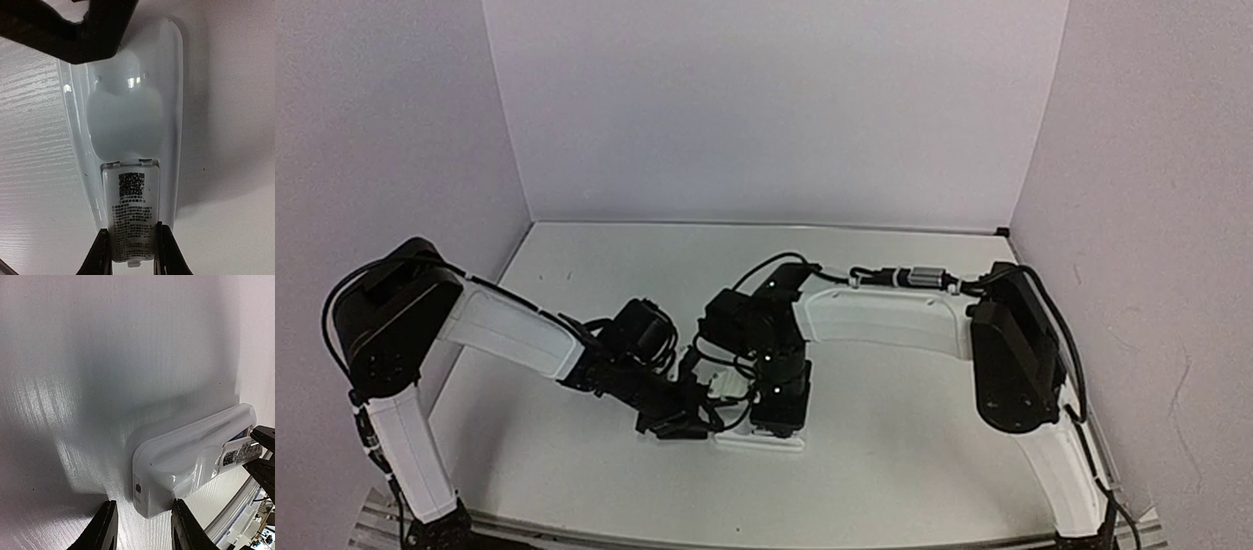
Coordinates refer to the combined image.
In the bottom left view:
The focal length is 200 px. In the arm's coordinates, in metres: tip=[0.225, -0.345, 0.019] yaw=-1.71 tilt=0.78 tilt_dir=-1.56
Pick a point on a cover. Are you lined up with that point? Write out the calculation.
Cover: at (239, 453)
Going straight down, the gripper lands at: (142, 509)
Gap right in the picture ≈ 0.072 m
Gap up in the picture ≈ 0.011 m
Picture right, in the arm's axes = (cos(yaw), sin(yaw)) = (cos(-1.71), sin(-1.71)) = (-0.139, -0.990)
Picture up, in the arm's axes = (-sin(yaw), cos(yaw)) = (0.990, -0.139)
Move = gap right × picture right + gap up × picture up = 0.072 × (-0.139, -0.990) + 0.011 × (0.990, -0.139) = (0.001, -0.073) m
Target = tip + move = (0.225, -0.345) + (0.001, -0.073) = (0.226, -0.418) m
Length of the move = √(0.001² + (-0.073)²) = 0.073 m
Lined up (within 0.02 m)? 0.073 ≥ 0.02, so no
